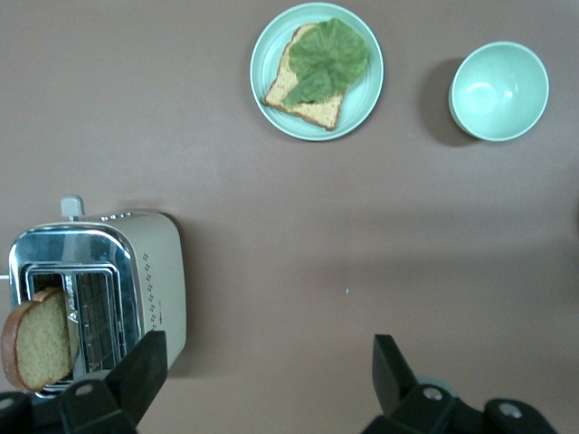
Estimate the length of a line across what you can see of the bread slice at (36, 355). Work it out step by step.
Real size ≈ 10.2 cm
Edges: (30, 301), (40, 389)
Size in the image = √((40 − 30)² + (389 − 301)²) = 89 px
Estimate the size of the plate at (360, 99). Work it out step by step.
Real size ≈ 20.0 cm
Edges: (268, 24), (364, 119)
Size in the image = √((364 − 268)² + (119 − 24)²) = 135 px
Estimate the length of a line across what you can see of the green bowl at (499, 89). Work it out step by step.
Real size ≈ 13.0 cm
Edges: (456, 74), (543, 109)
Size in the image = √((543 − 456)² + (109 − 74)²) = 94 px
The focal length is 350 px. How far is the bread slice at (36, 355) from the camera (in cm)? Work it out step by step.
Distance from the camera = focal length × real size / size in the image = 350 × 10.2 / 89 = 40.1 cm
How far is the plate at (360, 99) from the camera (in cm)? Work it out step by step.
Distance from the camera = focal length × real size / size in the image = 350 × 20.0 / 135 = 51.9 cm
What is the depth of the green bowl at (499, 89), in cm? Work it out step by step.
Distance from the camera = focal length × real size / size in the image = 350 × 13.0 / 94 = 48.4 cm
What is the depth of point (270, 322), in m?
0.59
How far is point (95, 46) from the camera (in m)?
0.54
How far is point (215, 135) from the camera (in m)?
0.56
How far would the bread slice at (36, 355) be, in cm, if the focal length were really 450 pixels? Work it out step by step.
Distance from the camera = focal length × real size / size in the image = 450 × 10.2 / 89 = 51.6 cm
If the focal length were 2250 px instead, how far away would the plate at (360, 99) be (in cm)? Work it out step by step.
Distance from the camera = focal length × real size / size in the image = 2250 × 20.0 / 135 = 333.3 cm
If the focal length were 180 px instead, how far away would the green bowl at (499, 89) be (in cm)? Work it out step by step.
Distance from the camera = focal length × real size / size in the image = 180 × 13.0 / 94 = 24.9 cm
